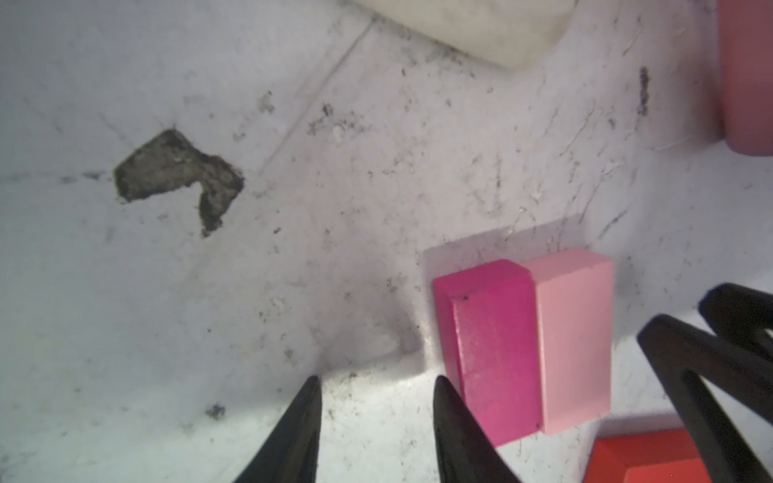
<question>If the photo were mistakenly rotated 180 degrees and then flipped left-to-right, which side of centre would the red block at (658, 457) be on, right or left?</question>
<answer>Right</answer>
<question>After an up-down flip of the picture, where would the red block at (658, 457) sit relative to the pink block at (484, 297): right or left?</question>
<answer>Right</answer>
